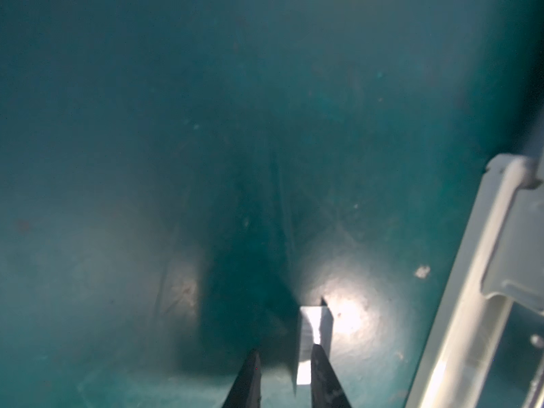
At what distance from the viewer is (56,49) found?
0.248ft

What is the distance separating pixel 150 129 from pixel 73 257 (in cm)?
5.0

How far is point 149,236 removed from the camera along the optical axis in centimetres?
8.4

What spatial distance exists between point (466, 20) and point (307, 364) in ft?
0.439

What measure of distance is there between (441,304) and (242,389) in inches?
3.53

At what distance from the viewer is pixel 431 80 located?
8.1 centimetres

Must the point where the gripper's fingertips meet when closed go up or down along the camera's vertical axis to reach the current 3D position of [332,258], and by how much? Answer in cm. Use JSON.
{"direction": "up", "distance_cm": 3.8}

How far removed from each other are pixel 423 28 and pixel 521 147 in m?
0.058

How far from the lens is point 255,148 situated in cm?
8.2

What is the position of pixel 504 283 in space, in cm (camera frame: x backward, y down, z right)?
(-8.0, 2.8, 9.0)

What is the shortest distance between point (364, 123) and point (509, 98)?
0.056 meters

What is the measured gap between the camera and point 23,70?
0.076m

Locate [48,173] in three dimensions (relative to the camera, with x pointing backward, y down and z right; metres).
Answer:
(-0.080, -0.009, -0.072)

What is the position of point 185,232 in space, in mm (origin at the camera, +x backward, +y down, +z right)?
(-85, 10, -31)

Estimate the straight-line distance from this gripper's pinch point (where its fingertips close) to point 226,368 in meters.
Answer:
0.025

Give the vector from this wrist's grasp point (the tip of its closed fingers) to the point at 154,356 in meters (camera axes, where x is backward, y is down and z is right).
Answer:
(-0.001, -0.001, -0.052)

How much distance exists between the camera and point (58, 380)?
0.296 ft

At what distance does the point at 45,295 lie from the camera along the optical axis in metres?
0.085

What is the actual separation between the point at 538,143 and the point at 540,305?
0.191ft

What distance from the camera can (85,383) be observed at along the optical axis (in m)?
0.091

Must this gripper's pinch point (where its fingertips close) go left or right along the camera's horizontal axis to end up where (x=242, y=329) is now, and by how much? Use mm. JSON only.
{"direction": "left", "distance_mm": 17}

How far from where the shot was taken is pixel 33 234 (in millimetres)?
82
